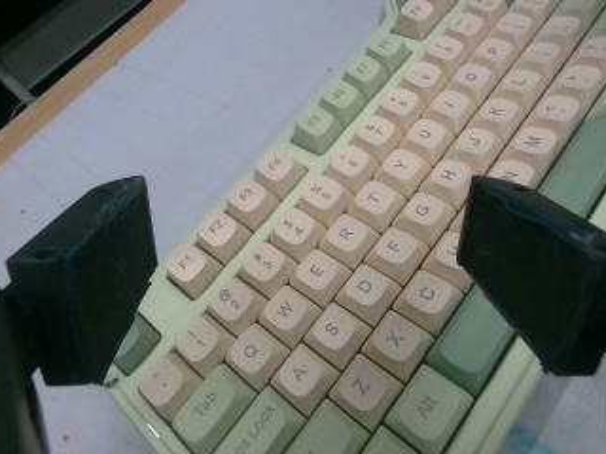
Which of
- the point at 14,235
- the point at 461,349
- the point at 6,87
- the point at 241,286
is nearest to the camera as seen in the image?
the point at 461,349

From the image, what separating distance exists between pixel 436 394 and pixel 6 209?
1.014 ft

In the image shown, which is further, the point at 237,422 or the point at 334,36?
the point at 334,36

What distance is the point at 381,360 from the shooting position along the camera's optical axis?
0.446 feet

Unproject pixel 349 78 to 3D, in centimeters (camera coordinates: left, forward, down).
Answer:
(-2.2, 19.9, -7.2)

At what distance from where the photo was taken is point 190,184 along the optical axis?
0.812ft

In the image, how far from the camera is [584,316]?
0.071 m

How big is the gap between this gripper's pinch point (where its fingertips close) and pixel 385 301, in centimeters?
5.6

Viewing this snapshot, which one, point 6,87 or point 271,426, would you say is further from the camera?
point 6,87

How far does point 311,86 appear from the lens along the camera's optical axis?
265 millimetres

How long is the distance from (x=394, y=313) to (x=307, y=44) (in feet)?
0.718

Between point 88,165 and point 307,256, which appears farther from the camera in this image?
point 88,165

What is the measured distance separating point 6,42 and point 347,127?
5.129 feet

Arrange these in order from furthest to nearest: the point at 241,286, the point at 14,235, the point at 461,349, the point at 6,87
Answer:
the point at 6,87
the point at 14,235
the point at 241,286
the point at 461,349

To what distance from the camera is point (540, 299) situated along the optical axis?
0.079m

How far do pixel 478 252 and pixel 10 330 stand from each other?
9.2cm

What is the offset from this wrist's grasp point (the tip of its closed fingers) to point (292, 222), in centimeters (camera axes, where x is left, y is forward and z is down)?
(0.5, 5.8, 0.3)

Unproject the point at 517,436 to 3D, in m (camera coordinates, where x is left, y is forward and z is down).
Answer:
(-0.071, 0.137, 0.069)

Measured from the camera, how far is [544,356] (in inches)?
3.10

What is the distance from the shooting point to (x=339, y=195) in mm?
168

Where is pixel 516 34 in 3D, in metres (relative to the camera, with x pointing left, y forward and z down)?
(-0.099, 0.194, -0.089)

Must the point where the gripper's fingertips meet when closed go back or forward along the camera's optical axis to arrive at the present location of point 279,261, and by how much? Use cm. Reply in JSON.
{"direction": "forward", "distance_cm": 5.1}

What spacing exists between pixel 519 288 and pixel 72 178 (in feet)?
0.957

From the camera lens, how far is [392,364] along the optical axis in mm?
133

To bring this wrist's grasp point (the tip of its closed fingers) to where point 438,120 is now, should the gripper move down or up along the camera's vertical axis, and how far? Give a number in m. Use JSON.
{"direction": "up", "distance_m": 0.042}

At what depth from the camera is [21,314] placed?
0.066 metres

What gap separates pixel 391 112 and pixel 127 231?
13.4cm
